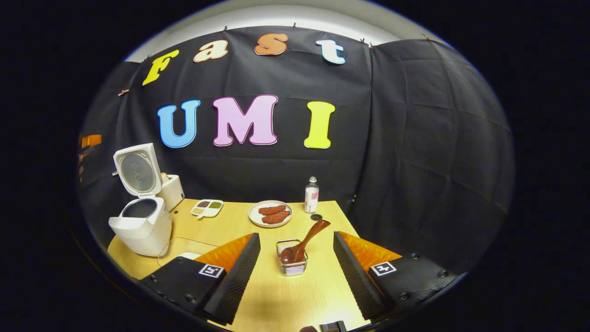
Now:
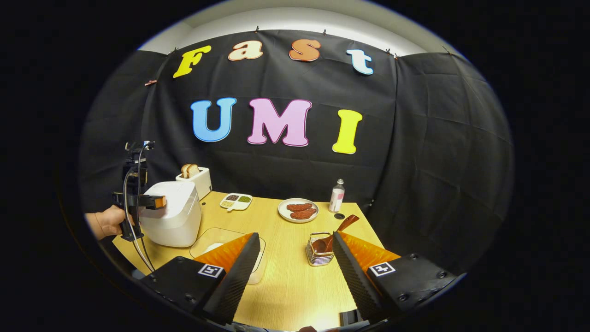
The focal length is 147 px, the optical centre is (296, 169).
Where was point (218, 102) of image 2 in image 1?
[183, 106]
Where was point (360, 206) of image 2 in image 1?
[340, 204]
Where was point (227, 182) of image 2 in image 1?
[198, 188]
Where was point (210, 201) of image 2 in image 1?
[182, 209]
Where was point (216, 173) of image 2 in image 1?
[186, 179]
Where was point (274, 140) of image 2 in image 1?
[241, 140]
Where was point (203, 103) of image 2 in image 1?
[169, 108]
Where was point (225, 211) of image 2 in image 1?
[196, 219]
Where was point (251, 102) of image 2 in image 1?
[215, 102]
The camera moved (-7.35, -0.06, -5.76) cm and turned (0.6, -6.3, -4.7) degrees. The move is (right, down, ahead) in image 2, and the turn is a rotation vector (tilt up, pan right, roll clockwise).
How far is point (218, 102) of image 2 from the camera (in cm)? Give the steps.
In image 1: (183, 106)
Lens distortion: too large to triangulate
Estimated depth ≈ 71.4 cm
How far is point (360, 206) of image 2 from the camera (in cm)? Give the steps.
In image 1: (340, 204)
Lens distortion: too large to triangulate
Estimated depth ≈ 96.2 cm
